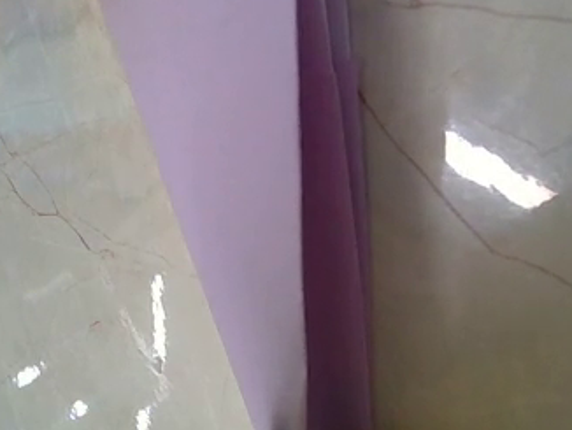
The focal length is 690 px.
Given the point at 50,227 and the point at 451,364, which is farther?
the point at 50,227

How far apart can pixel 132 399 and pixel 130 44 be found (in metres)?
0.077

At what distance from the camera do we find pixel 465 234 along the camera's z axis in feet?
0.235

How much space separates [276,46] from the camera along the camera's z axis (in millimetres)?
78

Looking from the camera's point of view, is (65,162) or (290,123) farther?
(65,162)

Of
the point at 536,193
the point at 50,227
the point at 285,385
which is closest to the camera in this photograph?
the point at 536,193

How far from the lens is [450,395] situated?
0.264 ft

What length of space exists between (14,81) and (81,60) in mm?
28

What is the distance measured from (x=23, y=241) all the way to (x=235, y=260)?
3.16 inches

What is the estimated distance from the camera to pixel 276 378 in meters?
0.098

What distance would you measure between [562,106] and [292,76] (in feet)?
0.099

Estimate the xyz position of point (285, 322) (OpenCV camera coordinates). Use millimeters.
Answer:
(0, 14, 93)

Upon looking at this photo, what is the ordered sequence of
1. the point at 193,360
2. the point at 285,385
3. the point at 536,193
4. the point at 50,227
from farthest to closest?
the point at 50,227 > the point at 193,360 > the point at 285,385 > the point at 536,193

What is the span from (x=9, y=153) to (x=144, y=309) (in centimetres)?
5.0

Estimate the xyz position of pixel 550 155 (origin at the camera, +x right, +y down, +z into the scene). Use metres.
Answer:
(0.024, -0.005, 0.062)

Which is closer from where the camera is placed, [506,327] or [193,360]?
[506,327]

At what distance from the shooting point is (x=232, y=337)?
0.105 metres

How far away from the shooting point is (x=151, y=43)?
0.095 meters

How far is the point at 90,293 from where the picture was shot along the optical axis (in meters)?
0.142

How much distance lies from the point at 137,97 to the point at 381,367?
53 millimetres

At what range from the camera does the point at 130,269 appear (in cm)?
12.6

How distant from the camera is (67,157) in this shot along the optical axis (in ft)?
0.426

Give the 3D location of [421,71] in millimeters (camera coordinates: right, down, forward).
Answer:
(14, -14, 69)
